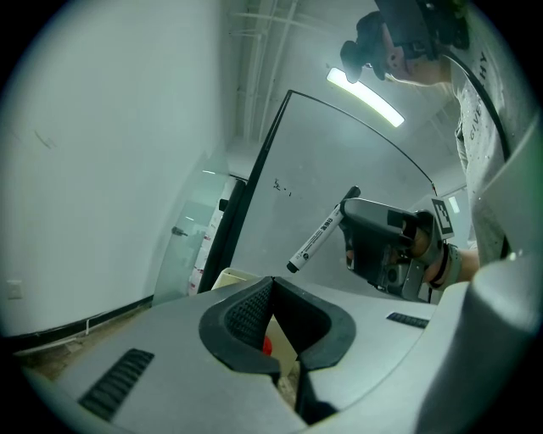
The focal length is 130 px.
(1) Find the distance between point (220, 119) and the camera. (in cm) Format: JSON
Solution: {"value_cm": 172.2}
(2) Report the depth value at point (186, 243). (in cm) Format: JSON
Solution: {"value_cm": 162.6}
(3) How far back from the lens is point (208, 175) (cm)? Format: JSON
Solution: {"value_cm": 188.3}
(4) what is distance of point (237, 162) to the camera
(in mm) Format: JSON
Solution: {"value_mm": 2452}
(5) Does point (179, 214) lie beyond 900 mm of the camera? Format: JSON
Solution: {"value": true}
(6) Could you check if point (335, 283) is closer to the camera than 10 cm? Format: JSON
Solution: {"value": false}
